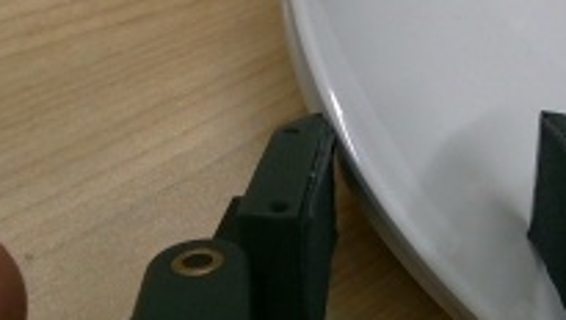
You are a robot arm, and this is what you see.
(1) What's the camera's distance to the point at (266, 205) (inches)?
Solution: About 3 in from the camera.
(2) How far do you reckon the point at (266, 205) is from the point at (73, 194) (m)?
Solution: I'd say 0.06 m.
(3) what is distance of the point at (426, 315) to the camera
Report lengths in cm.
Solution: That's 12 cm.
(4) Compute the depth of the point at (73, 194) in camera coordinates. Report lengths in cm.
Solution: Approximately 12 cm.
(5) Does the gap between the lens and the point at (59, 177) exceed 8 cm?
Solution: yes
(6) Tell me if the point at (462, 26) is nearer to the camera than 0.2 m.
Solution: yes
